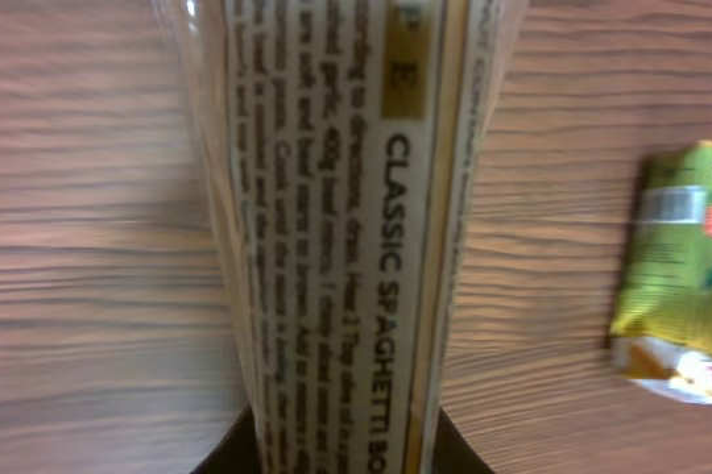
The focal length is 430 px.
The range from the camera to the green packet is 8.4 inches.
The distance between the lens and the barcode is 8.7 inches.
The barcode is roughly 0.7 inches across.
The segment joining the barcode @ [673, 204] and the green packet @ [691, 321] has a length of 2.4 inches.
